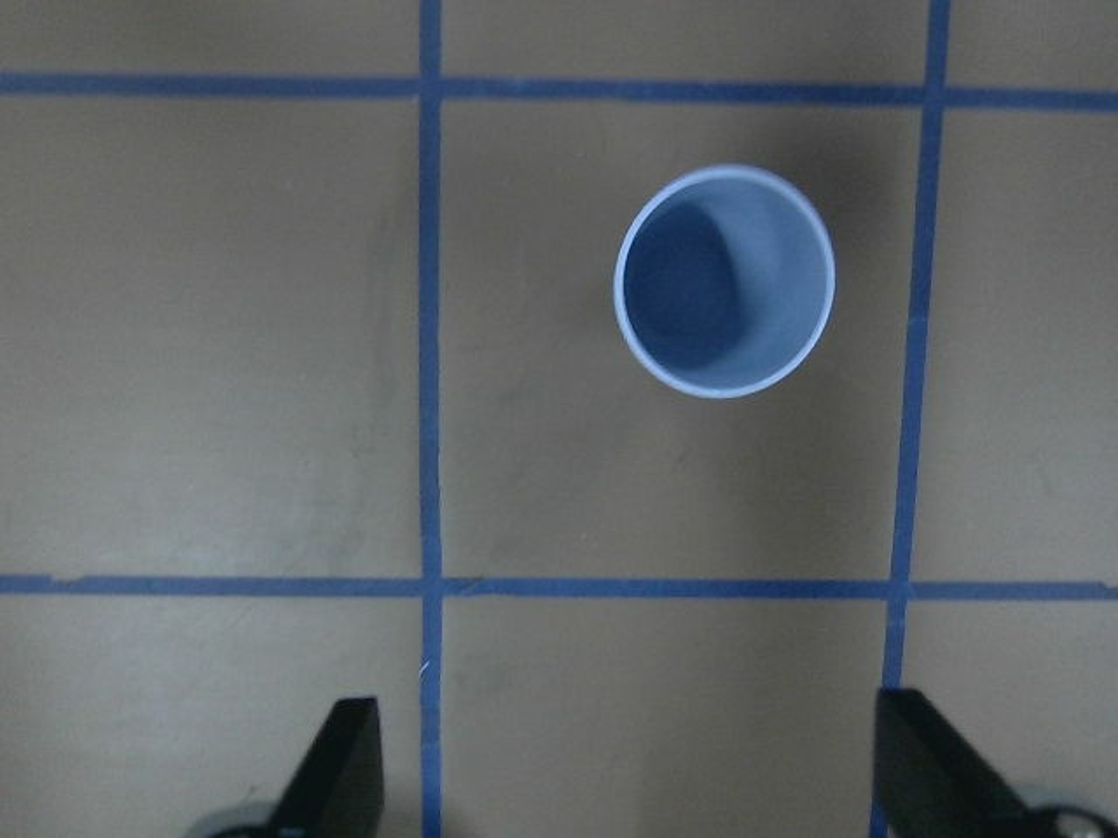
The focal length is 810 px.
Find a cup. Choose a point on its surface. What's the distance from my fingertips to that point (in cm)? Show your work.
Where the fingertips would meet: at (622, 711), depth ~ 16.0 cm
Cup: at (724, 274), depth ~ 38.8 cm
Ahead = object depth - fingertip depth = 38.8 - 16.0 = 22.8 cm
Right of the fingertips ~ 6.5 cm
Down from the fingertips ~ -12.6 cm
Straight-line distance = sqrt(ahead**2 + right**2 + down**2) = sqrt(22.8**2 + 6.5**2 + (-12.6)**2) = 26.8 cm
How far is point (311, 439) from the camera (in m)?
0.398
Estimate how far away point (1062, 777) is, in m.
0.428
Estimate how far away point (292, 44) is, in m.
0.372
